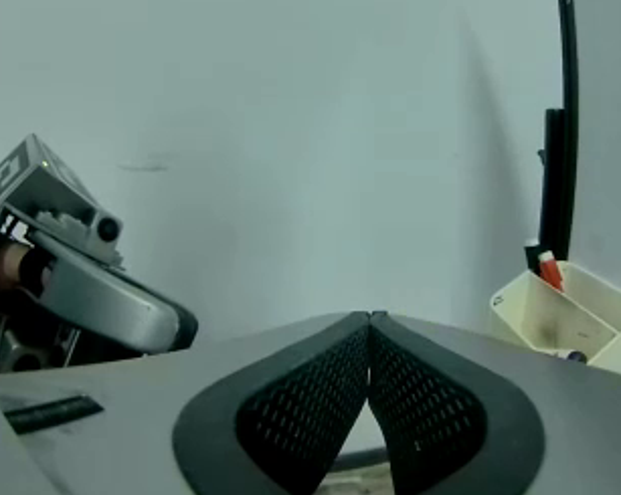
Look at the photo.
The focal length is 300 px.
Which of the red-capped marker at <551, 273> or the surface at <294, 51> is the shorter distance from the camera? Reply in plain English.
Of the red-capped marker at <551, 273> and the surface at <294, 51>, the lower depth value goes to the red-capped marker at <551, 273>.
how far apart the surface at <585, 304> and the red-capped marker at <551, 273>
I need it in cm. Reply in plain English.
The distance separating the surface at <585, 304> and the red-capped marker at <551, 273> is roughly 6.2 cm.
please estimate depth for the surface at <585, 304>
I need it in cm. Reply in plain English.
Looking through the camera, the surface at <585, 304> is about 24.1 cm away.
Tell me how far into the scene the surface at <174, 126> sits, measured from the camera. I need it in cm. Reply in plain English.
Looking through the camera, the surface at <174, 126> is about 60.7 cm away.
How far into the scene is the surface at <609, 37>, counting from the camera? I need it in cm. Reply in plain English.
Relative to the camera, the surface at <609, 37> sits at a depth of 13.9 cm.
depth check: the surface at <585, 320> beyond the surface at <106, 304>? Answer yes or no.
Yes
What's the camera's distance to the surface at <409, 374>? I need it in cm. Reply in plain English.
The surface at <409, 374> is at a depth of 8.6 cm.
